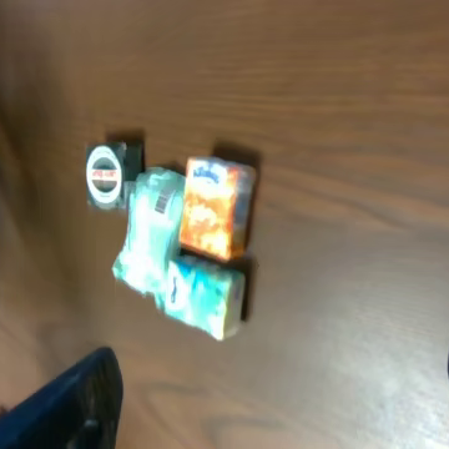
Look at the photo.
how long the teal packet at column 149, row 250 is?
The longest measurement of the teal packet at column 149, row 250 is around 0.117m.
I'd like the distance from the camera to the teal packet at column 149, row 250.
Seen from the camera, the teal packet at column 149, row 250 lies at a depth of 0.362m.
